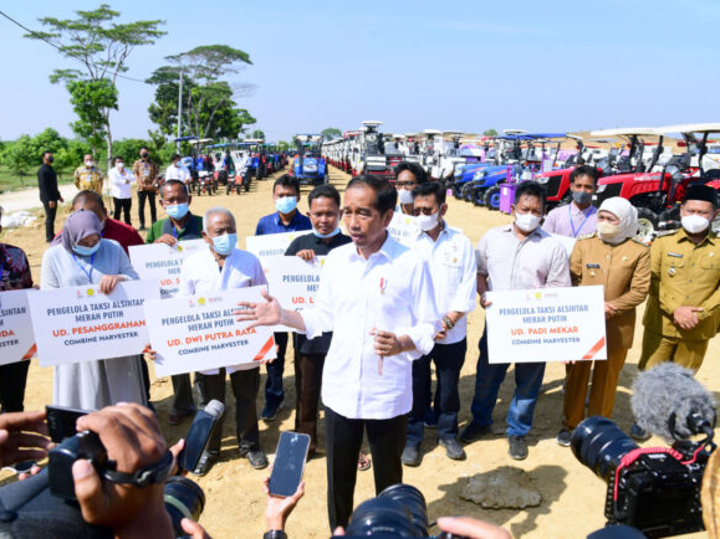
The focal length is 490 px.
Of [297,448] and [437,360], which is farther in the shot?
[437,360]

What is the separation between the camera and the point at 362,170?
2336cm

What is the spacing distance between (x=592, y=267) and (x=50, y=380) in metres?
5.20

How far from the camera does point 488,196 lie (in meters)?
16.8

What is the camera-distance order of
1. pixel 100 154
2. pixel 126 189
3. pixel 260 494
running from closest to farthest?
pixel 260 494
pixel 126 189
pixel 100 154

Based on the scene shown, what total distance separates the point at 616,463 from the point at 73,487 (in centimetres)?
174

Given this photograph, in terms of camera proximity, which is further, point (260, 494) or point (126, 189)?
point (126, 189)

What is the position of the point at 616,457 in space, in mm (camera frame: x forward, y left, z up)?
(1802, -939, -691)

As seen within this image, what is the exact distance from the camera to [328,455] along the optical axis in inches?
99.4

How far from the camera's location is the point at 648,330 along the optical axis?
411 centimetres

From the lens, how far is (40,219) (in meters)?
14.6

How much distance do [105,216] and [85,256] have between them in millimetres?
1196

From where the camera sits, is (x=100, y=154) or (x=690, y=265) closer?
(x=690, y=265)

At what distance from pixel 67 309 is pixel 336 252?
1.94m

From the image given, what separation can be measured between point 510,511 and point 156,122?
6244 cm

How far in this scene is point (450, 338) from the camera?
3478 mm

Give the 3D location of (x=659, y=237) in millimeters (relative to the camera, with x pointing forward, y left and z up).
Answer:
(4022, -2449, 259)

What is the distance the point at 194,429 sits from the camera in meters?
1.44

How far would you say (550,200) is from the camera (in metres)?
12.9

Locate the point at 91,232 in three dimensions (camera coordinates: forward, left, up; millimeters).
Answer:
(3176, 1769, 242)

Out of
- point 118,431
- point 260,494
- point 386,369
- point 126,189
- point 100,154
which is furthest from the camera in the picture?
point 100,154

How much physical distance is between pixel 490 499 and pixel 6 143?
74737mm

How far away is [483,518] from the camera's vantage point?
3.10 metres
